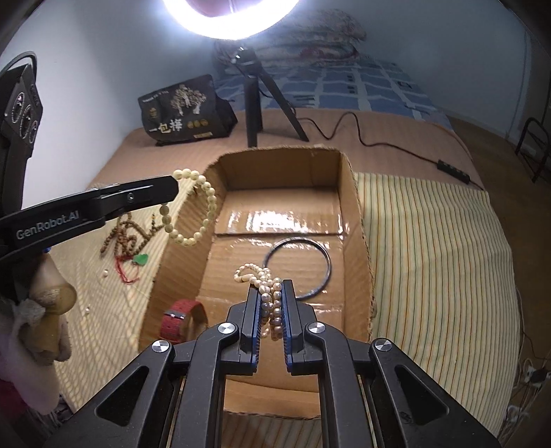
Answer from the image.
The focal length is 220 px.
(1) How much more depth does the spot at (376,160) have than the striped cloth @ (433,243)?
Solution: 10.8 centimeters.
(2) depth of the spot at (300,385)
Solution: 14.6 centimeters.
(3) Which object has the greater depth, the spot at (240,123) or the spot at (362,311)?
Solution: The spot at (240,123).
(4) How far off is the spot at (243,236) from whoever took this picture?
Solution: 25.2 centimeters.
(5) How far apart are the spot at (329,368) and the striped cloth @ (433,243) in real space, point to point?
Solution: 22.7 centimeters.
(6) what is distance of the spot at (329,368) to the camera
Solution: 5.5 centimeters.
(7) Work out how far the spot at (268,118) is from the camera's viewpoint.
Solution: 46.1 centimeters.
